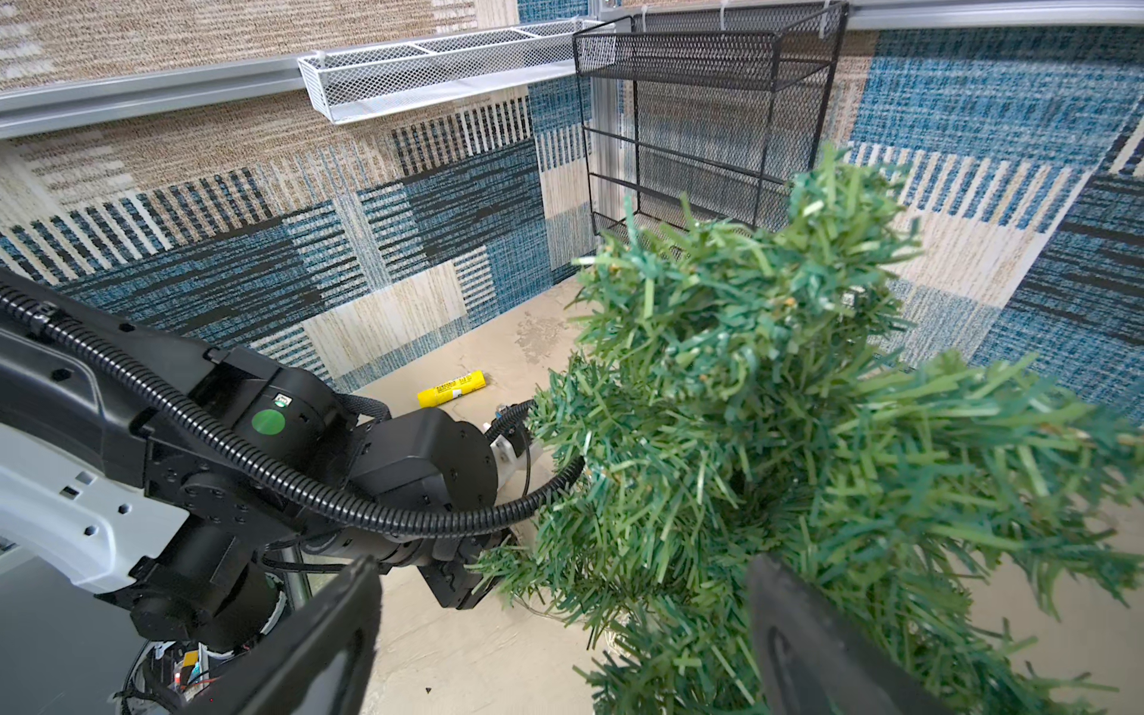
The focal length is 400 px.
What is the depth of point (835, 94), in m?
0.508
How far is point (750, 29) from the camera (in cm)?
50.5
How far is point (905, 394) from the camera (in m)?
0.120
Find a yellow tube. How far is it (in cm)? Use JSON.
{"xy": [462, 385], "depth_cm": 60.0}
